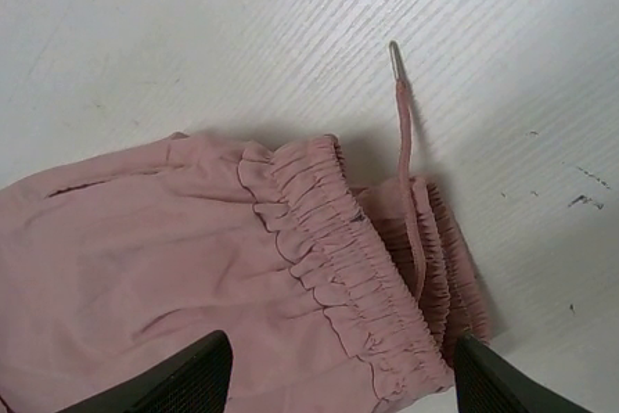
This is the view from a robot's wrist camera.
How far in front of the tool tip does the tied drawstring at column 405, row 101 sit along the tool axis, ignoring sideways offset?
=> Close to 14.8 centimetres.
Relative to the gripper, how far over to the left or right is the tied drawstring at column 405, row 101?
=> 2.5 centimetres right, more or less.
